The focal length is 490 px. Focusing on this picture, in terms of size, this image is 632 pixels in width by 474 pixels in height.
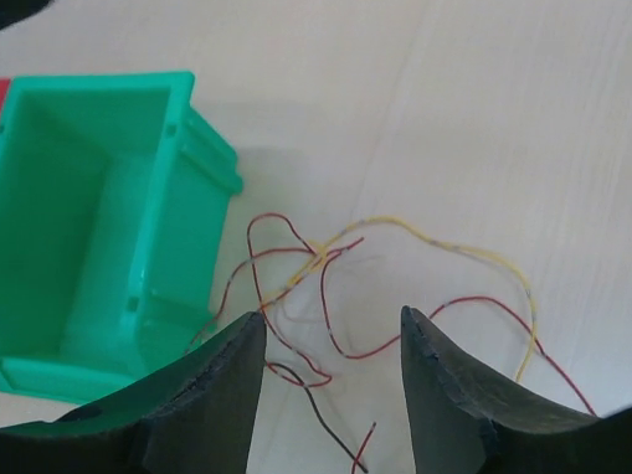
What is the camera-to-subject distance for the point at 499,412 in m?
0.070

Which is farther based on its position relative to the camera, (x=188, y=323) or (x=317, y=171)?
(x=317, y=171)

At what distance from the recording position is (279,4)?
364mm

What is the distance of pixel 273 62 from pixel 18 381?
10.04 inches

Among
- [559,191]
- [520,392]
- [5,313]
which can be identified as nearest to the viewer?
[520,392]

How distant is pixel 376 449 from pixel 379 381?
0.035m

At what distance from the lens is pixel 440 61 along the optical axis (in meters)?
0.311

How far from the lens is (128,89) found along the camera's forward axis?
274 millimetres

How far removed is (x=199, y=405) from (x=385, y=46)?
0.295 meters

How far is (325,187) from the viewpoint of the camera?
307 millimetres

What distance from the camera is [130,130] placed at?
0.320 metres

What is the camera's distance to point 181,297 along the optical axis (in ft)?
0.896

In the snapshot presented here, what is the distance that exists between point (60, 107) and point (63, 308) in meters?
0.127

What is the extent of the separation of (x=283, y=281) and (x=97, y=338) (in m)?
0.130

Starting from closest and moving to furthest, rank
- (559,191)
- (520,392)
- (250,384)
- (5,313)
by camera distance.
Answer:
(520,392), (250,384), (559,191), (5,313)

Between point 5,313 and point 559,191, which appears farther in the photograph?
point 5,313

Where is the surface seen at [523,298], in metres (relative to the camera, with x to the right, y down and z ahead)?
(0.110, 0.033, 0.252)

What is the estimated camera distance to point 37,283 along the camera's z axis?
1.021 ft

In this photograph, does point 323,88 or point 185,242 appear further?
point 323,88

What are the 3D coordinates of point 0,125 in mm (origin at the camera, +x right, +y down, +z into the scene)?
(-180, -63, 293)

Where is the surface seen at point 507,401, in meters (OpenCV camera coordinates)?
(0.031, 0.026, 0.075)

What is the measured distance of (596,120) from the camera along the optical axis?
270 millimetres

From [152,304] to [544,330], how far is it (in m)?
0.198
